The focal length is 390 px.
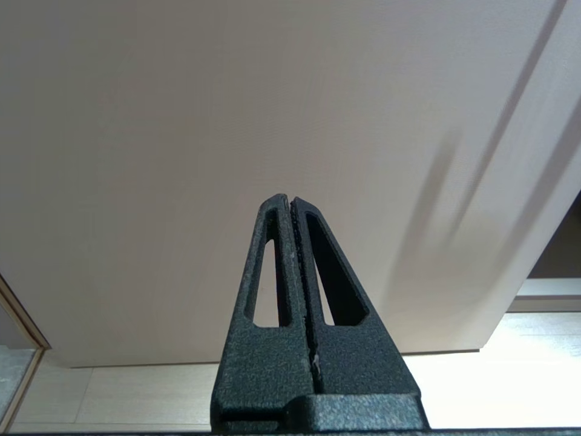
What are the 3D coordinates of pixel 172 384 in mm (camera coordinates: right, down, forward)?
(-252, 357, 815)

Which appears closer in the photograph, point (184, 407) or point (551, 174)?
point (551, 174)

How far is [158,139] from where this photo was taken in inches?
19.85

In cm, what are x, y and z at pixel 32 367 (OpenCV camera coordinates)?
(-57.6, 33.5, 82.2)

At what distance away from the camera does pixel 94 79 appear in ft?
1.465

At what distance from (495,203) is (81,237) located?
2.132 ft

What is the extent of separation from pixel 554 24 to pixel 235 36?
355 millimetres

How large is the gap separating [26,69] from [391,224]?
0.543 m

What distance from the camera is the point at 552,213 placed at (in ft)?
2.171

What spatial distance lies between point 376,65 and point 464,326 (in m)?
0.609

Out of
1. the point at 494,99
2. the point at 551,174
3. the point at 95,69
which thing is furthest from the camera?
the point at 551,174

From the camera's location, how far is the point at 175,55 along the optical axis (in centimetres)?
44.0

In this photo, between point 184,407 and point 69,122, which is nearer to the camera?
point 69,122

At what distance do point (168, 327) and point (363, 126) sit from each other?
530 mm

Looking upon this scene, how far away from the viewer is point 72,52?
426mm

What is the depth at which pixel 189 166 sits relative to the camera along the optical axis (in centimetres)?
53.4

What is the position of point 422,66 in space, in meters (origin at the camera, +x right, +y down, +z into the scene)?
(0.155, -0.178, 0.482)

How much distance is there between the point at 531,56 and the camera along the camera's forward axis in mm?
489

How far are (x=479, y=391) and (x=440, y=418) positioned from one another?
11.0 centimetres

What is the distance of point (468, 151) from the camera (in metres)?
0.568

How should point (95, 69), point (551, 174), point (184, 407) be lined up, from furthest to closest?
1. point (184, 407)
2. point (551, 174)
3. point (95, 69)

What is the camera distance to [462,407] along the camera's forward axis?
0.818m
